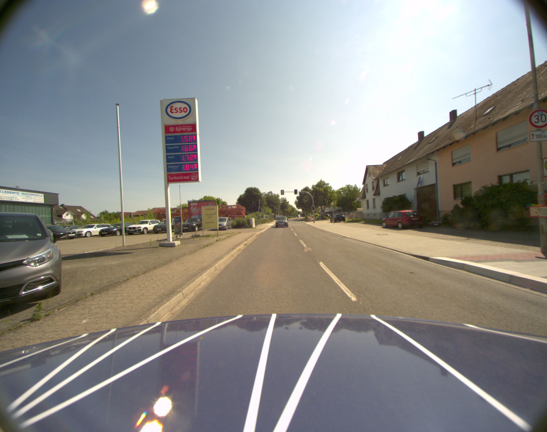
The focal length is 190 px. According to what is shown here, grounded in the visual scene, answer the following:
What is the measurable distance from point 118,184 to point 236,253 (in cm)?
658

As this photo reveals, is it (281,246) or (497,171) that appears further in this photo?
(497,171)

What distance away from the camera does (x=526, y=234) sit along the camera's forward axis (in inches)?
374

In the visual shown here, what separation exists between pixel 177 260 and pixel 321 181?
58953mm

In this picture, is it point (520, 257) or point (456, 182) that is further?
point (456, 182)

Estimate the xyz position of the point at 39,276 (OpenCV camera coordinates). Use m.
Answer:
(-3.87, 0.96, 3.16)

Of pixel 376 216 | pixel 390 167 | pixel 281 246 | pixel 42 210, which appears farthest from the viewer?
pixel 376 216

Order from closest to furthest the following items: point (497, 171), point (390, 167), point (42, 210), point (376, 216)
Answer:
point (497, 171)
point (42, 210)
point (390, 167)
point (376, 216)

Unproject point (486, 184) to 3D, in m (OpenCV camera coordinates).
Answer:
(14.80, -2.34, 13.40)

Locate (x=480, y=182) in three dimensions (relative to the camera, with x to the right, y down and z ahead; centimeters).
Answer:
(1484, -257, 1382)

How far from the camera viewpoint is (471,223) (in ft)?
42.1

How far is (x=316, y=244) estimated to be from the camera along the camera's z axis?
36.6ft

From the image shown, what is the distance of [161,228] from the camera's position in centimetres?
2160

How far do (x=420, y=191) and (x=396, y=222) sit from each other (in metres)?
9.54

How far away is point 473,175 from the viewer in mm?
14360

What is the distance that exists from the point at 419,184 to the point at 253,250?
20787mm

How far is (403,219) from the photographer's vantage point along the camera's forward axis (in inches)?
591

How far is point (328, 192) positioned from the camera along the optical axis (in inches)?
2270

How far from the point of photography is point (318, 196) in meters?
57.9

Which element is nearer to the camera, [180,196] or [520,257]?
[520,257]

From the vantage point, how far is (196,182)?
9.33 metres

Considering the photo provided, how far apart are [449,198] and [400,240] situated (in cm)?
1033

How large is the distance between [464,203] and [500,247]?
22.5ft
